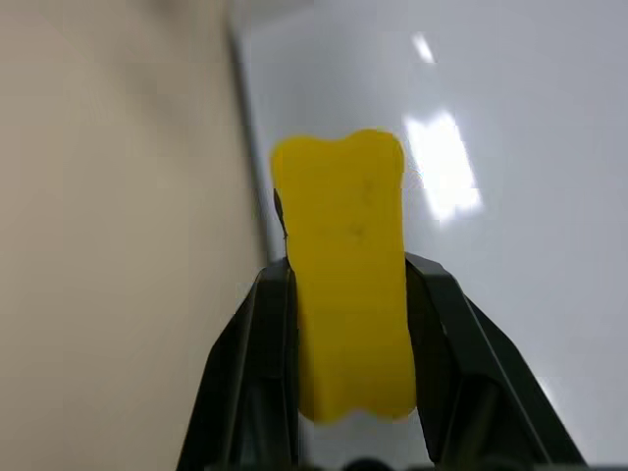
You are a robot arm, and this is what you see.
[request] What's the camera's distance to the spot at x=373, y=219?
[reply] about 8.7 centimeters
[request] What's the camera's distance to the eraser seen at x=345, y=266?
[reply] about 8.4 centimeters
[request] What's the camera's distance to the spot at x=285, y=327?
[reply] about 6.8 centimeters
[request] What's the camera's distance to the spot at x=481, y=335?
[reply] about 6.6 centimeters
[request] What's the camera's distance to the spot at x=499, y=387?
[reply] about 6.0 centimeters
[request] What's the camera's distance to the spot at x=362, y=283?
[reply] about 8.3 centimeters
